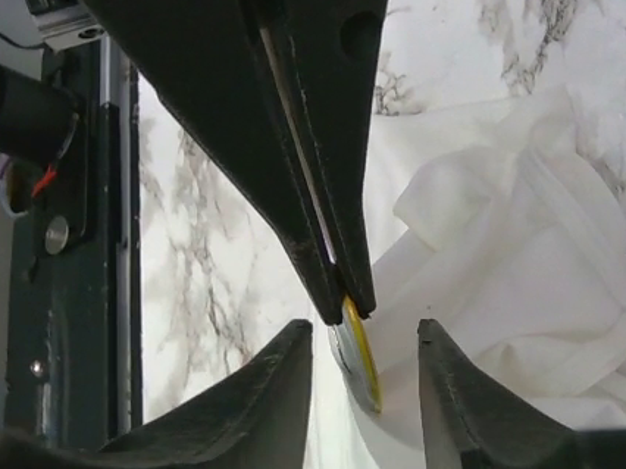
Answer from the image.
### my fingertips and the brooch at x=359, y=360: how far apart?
Around 7mm, I'd say.

